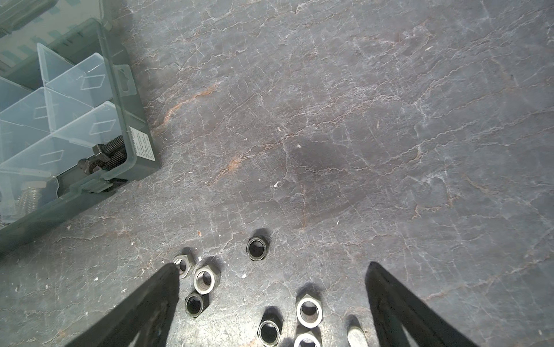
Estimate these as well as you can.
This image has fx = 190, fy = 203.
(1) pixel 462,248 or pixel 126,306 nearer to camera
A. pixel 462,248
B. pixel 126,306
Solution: B
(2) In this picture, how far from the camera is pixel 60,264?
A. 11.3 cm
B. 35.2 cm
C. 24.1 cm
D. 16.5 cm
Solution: C
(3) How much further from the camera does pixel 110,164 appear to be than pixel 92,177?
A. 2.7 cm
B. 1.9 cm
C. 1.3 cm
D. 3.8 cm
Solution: D
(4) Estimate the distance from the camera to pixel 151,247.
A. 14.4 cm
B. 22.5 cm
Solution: B
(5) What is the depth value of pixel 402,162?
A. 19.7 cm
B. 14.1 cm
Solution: A
